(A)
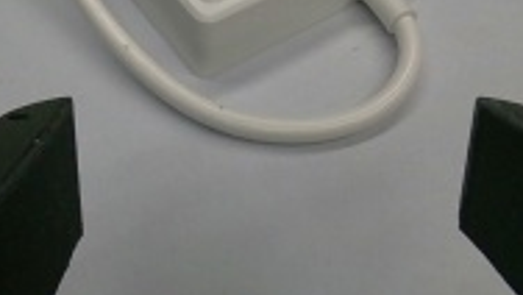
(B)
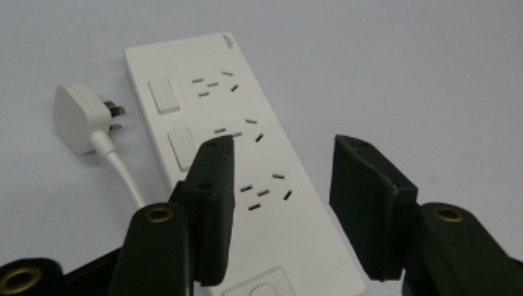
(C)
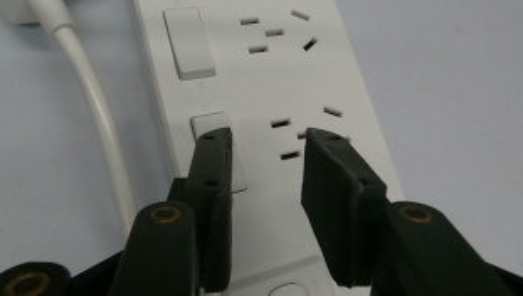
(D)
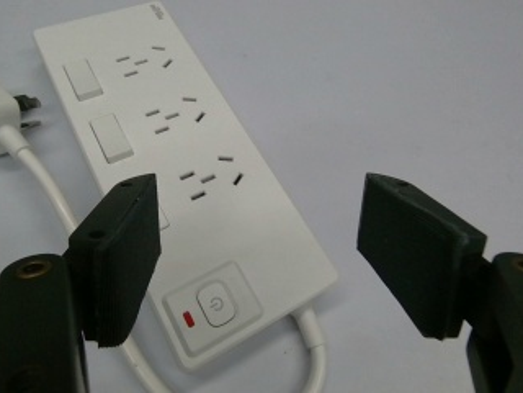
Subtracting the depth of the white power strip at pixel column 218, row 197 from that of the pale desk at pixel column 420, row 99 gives 0.092 m.
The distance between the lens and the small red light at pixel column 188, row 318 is 0.151 m.
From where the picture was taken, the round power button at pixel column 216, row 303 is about 0.156 m away.
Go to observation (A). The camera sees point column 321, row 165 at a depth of 0.170 m.
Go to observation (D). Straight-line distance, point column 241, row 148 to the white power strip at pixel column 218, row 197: 0.033 m.
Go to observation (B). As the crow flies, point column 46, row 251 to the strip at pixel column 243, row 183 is 0.120 m.
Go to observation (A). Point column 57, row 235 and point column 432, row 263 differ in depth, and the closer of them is point column 57, row 235.
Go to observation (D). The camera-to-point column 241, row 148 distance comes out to 0.196 m.
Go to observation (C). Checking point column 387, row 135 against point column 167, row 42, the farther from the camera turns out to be point column 387, row 135.
